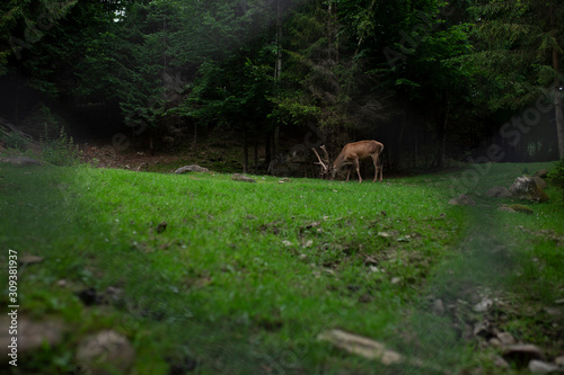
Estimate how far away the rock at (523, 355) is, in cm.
267.0
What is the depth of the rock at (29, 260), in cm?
241.2
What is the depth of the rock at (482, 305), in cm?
348.2
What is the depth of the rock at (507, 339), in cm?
302.1
